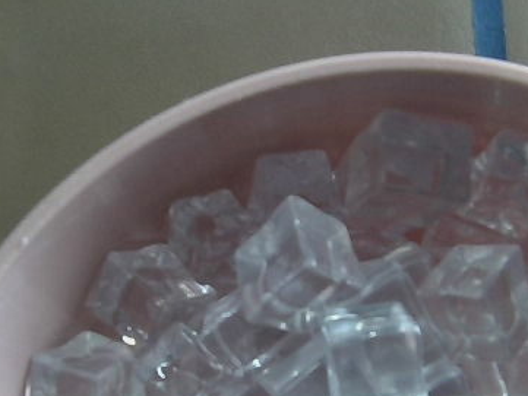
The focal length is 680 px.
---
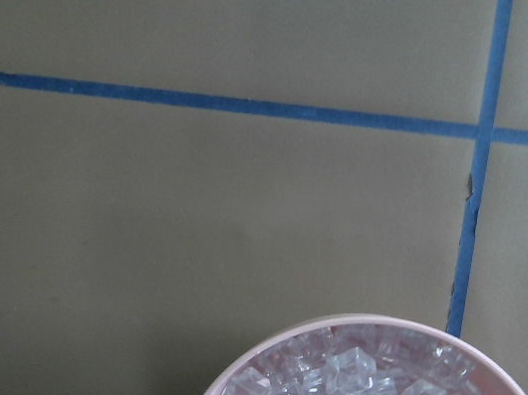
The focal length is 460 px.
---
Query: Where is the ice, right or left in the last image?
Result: right
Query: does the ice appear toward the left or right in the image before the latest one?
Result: left
